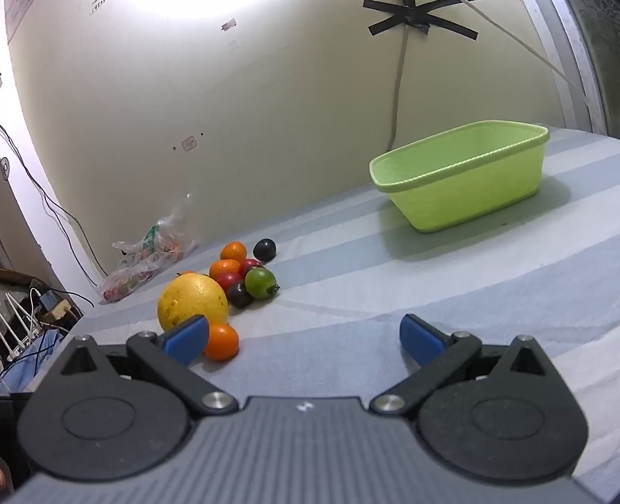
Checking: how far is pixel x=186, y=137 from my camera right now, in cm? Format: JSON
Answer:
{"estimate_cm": 53.0}
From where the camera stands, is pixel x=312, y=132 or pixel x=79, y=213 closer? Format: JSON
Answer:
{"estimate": "pixel x=312, y=132"}
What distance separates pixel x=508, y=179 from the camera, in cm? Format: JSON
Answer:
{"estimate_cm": 20.8}
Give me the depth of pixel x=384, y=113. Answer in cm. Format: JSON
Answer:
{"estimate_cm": 46.7}
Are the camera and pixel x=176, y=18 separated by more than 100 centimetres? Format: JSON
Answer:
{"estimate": false}
